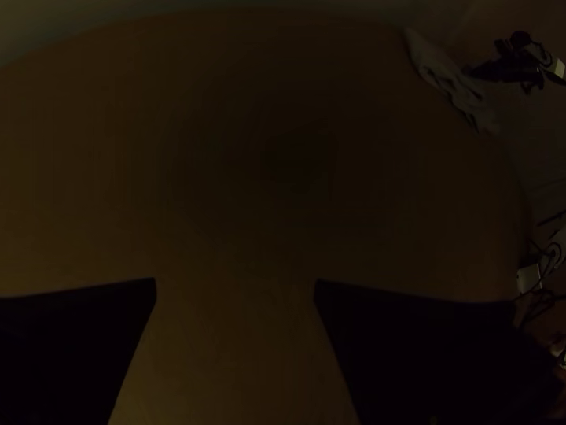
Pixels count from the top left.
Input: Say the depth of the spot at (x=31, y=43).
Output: 21.7 centimetres
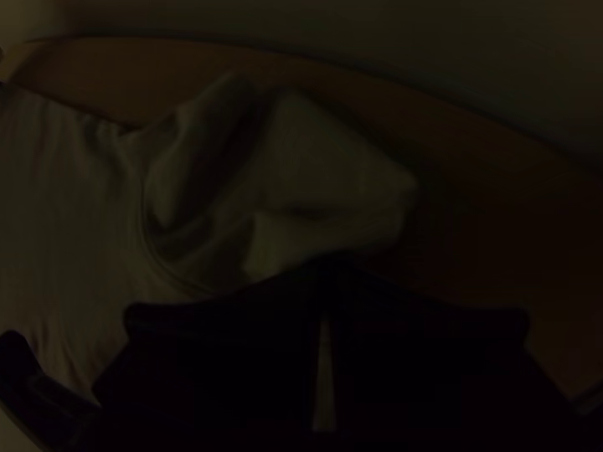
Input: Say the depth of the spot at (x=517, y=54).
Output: 12.6 centimetres
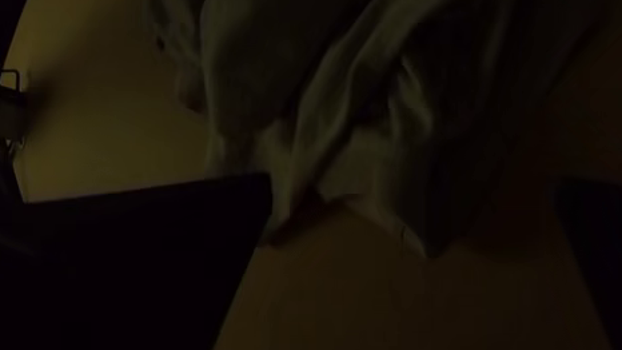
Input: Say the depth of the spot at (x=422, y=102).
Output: 18.8 centimetres
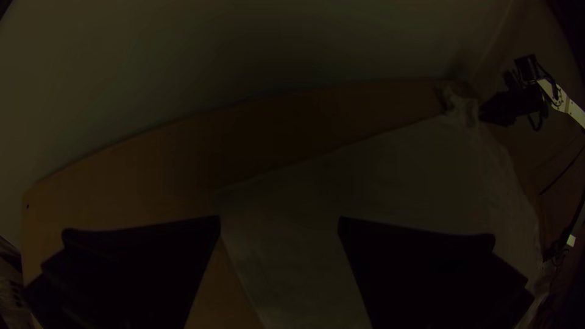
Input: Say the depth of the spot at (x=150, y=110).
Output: 18.9 centimetres
